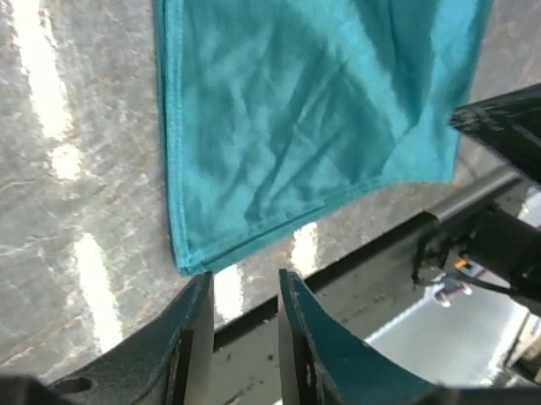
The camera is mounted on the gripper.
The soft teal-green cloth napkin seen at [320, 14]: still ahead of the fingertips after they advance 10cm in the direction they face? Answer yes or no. yes
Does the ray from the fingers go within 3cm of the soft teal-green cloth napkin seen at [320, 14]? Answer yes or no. no
